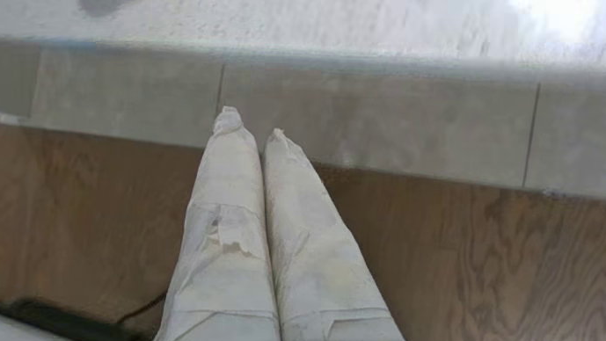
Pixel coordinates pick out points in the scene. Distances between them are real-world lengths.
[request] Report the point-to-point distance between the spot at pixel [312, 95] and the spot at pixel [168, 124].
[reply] 13.4 inches.
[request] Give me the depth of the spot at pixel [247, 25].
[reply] 12.0 inches.
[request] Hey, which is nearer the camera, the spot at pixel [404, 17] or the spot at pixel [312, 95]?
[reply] The spot at pixel [404, 17].
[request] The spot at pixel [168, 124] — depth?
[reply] 48.6 inches.
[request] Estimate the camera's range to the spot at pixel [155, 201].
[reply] 49.7 inches.
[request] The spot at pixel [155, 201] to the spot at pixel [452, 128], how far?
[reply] 25.5 inches.
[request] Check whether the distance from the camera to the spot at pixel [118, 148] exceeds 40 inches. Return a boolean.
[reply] True
